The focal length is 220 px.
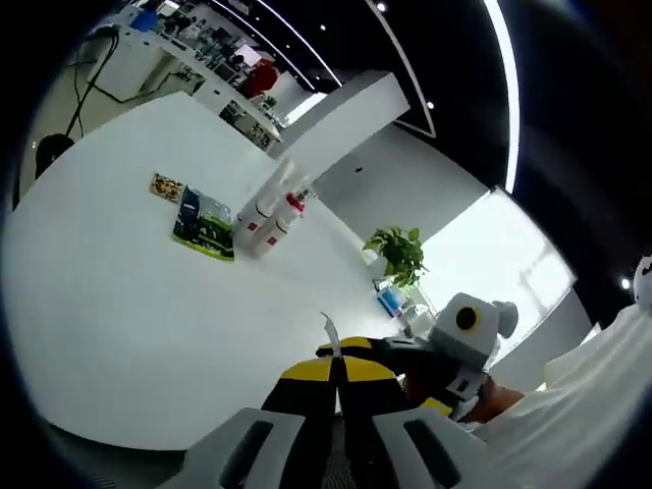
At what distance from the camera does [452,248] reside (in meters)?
2.297

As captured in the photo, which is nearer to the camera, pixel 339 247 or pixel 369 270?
pixel 339 247

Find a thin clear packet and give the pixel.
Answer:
(329, 331)

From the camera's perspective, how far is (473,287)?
6.658ft

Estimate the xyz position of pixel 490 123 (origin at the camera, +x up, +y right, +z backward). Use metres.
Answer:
(1.586, 1.831, -1.675)

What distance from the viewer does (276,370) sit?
9.92 inches

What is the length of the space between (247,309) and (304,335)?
119mm

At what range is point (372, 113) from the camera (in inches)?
93.06

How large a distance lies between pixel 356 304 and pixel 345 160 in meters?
3.373

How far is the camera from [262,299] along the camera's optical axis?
0.326 metres

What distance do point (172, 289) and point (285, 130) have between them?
3.135 m

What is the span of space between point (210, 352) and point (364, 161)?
11.788ft

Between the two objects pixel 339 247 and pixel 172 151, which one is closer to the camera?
pixel 172 151

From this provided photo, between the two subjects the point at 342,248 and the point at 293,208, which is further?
the point at 342,248

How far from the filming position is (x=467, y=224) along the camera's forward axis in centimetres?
227.9

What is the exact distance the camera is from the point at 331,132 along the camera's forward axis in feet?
7.980

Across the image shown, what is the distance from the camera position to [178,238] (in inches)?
9.34

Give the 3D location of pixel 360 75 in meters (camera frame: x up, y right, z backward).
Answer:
(2.623, 0.351, -2.269)
